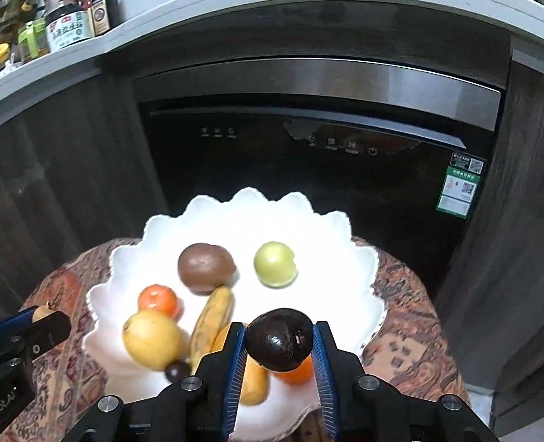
(1) The yellow fruit seen at (153, 339) — depth? Roughly is fine.
Solution: approximately 0.21 metres
(2) How far off is the dark shiny plum seen at (280, 340) from the tiny dark berry seen at (177, 371)? Roughly is fine.
Solution: approximately 0.16 metres
(3) The spot at (162, 422) is how far from the camera? Roughly is fine.
Solution: approximately 0.05 metres
(4) the depth at the tiny dark berry seen at (177, 371)? Roughly is fine.
Solution: approximately 0.21 metres
(5) What's the spatial distance between the spot at (363, 417) and the yellow fruit seen at (153, 339)? Roughly is fine.
Solution: approximately 0.20 metres
(6) What's the straight distance from the spot at (489, 219) over to the spot at (137, 325)? Roughly is fine.
Solution: approximately 0.42 metres
(7) Say the depth of the spot at (361, 415). Roughly is fine.
Solution: approximately 0.06 metres
